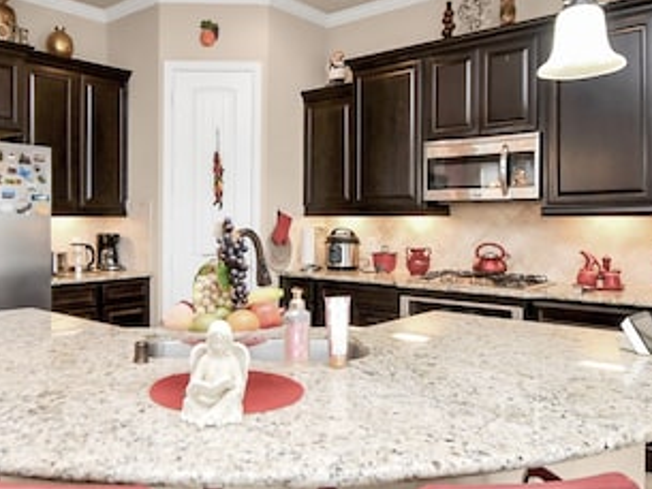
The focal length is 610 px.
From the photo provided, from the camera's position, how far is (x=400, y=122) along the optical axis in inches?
170

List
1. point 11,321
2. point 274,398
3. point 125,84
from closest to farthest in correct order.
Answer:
point 274,398, point 11,321, point 125,84

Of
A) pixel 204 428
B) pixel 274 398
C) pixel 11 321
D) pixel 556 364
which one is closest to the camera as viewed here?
pixel 204 428

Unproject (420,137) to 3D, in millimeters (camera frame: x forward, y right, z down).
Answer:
(4231, 613, -734)

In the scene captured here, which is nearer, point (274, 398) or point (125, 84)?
point (274, 398)

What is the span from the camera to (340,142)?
465 centimetres

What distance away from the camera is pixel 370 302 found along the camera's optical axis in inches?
165

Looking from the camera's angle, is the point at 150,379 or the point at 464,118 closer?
the point at 150,379

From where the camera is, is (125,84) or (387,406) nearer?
(387,406)

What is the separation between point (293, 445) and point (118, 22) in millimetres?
4494

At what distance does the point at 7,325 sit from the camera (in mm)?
2138

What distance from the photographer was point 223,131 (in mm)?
4495

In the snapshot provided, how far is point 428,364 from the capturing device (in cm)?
176

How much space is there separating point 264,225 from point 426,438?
3514mm

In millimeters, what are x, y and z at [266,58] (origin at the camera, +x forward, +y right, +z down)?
(4494, -468, -1397)

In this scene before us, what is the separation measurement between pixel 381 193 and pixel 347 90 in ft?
2.75

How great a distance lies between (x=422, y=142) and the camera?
4230 mm

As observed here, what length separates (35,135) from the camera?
3957 mm

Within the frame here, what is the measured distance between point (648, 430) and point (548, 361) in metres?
0.54

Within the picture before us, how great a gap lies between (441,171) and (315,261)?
1335 mm

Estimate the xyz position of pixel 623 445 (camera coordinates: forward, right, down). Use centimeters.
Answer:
(121, 53, 36)

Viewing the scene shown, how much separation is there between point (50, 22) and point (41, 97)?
33.0 inches

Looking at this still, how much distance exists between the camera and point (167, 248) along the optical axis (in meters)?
4.45
